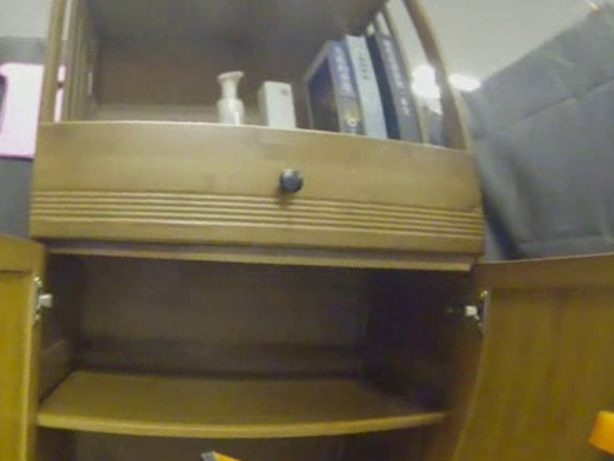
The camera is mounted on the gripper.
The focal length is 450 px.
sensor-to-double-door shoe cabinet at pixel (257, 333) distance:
80.7 cm
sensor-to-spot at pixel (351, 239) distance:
51.7 cm
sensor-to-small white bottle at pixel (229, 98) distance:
74.6 cm
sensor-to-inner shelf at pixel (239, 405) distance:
56.5 cm
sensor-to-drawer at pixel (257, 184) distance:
49.0 cm
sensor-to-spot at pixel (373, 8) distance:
81.0 cm
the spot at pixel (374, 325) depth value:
89.9 cm
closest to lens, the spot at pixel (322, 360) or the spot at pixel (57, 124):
The spot at pixel (57, 124)
